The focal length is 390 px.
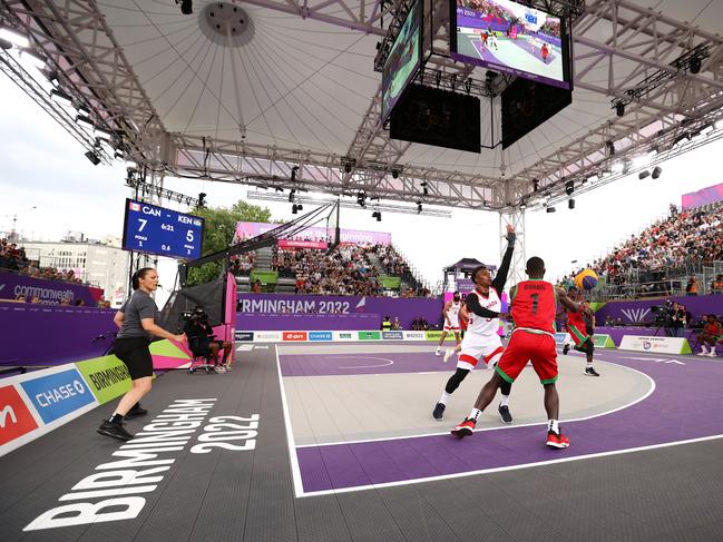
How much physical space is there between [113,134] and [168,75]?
3525 millimetres

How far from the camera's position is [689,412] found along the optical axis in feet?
17.6

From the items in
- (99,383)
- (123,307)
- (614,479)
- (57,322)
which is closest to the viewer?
(614,479)

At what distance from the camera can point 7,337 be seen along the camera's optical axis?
354 inches

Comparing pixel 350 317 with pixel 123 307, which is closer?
pixel 123 307

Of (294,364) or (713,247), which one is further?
(713,247)

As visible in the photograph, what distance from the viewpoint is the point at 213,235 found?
4034 cm

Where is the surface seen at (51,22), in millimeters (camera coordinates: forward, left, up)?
(10898, 8681, 6964)

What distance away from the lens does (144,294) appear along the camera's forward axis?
4383 mm

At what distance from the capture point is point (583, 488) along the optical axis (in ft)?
9.62

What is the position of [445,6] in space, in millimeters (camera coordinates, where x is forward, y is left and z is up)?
(10047, -2159, 6851)

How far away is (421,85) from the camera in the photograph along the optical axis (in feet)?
38.0

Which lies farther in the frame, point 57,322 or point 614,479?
point 57,322

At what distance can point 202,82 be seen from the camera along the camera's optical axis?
13.9m

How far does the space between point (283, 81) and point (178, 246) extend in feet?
22.6

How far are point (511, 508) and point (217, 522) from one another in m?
1.91

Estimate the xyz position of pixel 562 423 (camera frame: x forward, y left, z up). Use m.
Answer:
(4.80, -2.47, -1.88)

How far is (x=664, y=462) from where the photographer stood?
347cm

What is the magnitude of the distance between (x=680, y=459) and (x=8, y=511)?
531 cm

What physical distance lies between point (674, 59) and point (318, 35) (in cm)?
1144

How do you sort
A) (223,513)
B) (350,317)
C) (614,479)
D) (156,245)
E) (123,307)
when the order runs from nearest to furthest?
1. (223,513)
2. (614,479)
3. (123,307)
4. (156,245)
5. (350,317)

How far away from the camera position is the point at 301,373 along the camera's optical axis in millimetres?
9062

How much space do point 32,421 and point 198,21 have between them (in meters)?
11.6
